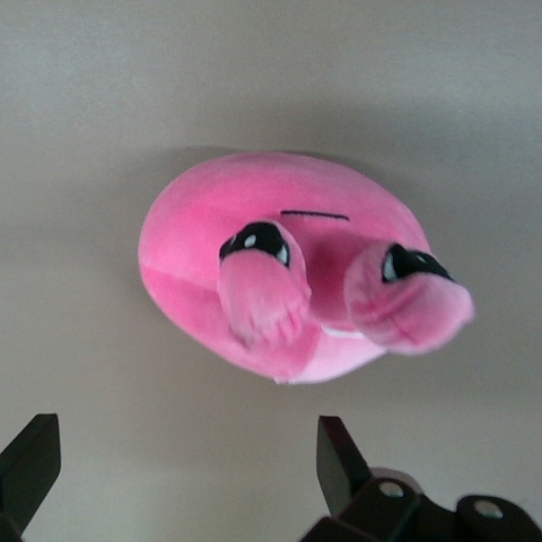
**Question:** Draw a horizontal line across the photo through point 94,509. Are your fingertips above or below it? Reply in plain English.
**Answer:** In the photo, the fingertips are above point 94,509.

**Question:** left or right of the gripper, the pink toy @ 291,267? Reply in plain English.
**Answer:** Measured against the claw, the pink toy @ 291,267 lies right.

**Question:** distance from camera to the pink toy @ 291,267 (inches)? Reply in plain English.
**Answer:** From where the picture was taken, the pink toy @ 291,267 is about 7 inches away.

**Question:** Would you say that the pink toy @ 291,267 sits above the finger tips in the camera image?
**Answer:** Yes.

